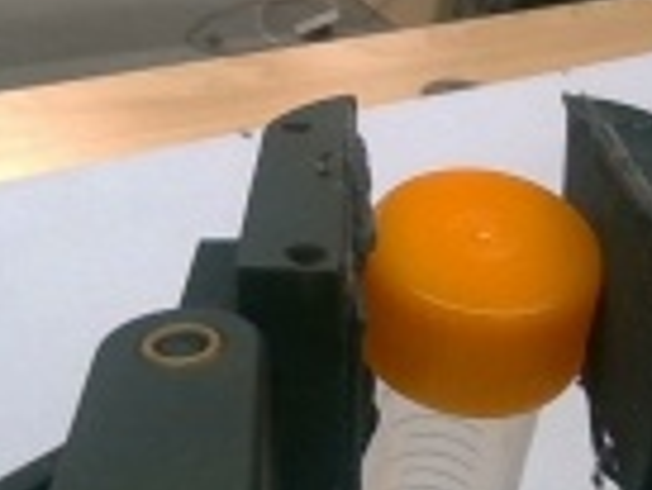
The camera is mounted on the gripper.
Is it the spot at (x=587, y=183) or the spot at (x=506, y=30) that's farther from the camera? That's the spot at (x=506, y=30).
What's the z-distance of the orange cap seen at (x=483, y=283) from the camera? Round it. 0.09 metres from the camera.
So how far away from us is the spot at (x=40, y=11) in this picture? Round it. 2.03 metres or so.
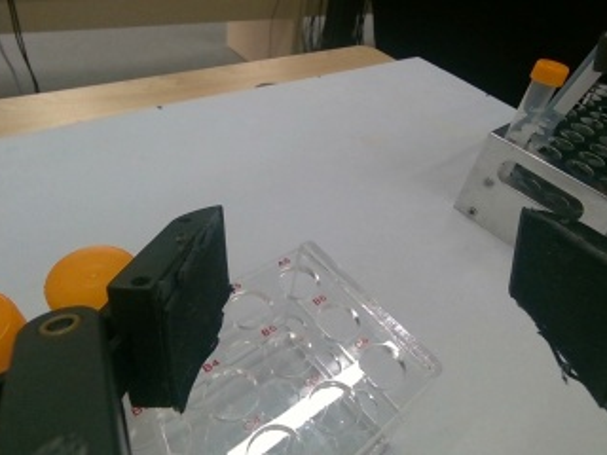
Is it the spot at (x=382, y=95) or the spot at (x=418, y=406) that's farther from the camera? That's the spot at (x=382, y=95).
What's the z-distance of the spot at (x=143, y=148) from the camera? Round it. 0.34 metres from the camera.
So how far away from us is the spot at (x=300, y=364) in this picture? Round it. 0.15 metres or so.
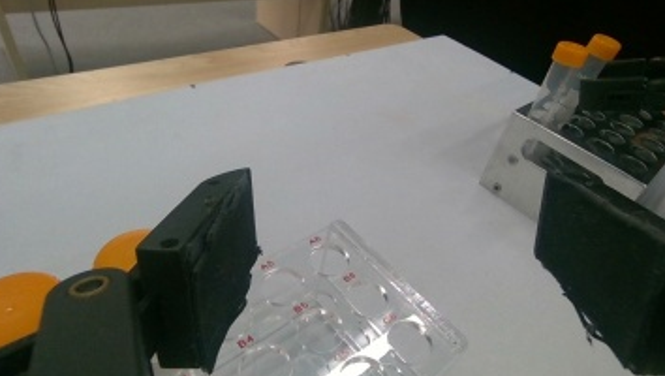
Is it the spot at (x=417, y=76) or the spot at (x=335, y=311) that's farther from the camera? That's the spot at (x=417, y=76).
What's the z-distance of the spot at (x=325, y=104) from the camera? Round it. 0.41 metres from the camera.
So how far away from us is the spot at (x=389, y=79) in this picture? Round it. 0.48 metres or so.
